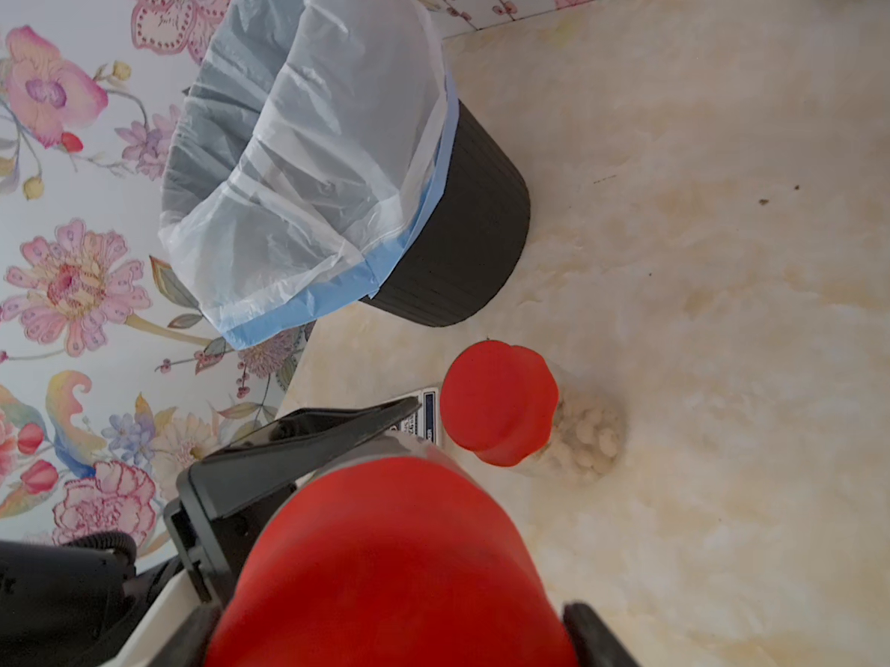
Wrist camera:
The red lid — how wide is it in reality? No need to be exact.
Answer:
about 7 centimeters
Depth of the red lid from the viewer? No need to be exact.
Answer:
about 30 centimeters
